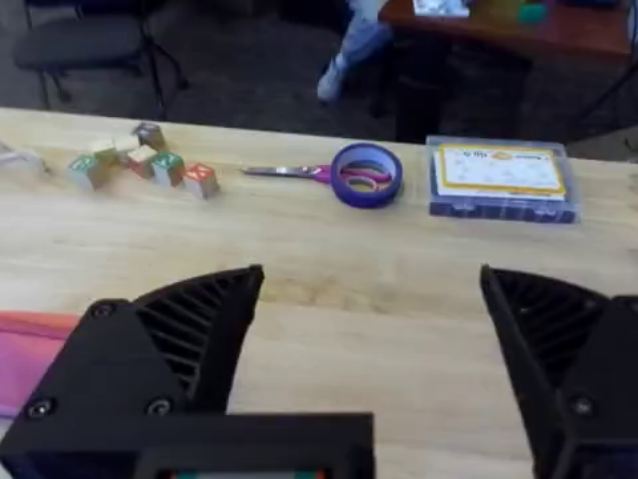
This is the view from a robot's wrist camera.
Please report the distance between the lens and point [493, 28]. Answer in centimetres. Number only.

127.2

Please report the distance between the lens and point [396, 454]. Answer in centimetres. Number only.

42.7

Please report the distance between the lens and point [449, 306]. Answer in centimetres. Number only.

52.7

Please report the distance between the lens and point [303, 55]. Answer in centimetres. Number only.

274.3

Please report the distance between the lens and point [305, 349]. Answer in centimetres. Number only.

50.2

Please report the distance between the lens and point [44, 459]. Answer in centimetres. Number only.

10.7

